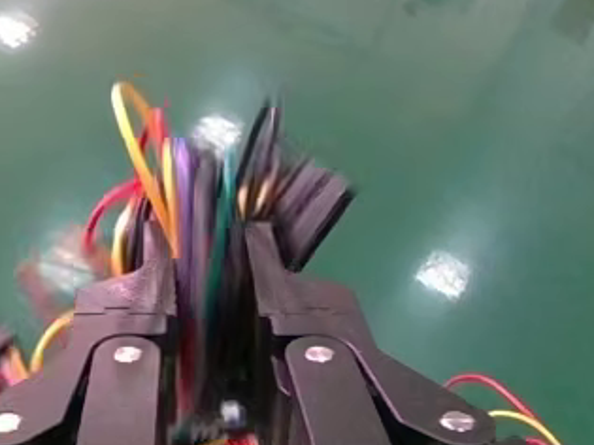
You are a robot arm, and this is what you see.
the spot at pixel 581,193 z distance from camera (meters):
2.60
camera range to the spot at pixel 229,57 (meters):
2.55
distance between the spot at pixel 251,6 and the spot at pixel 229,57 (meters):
0.39
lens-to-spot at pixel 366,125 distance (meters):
2.49
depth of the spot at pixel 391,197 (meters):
2.25
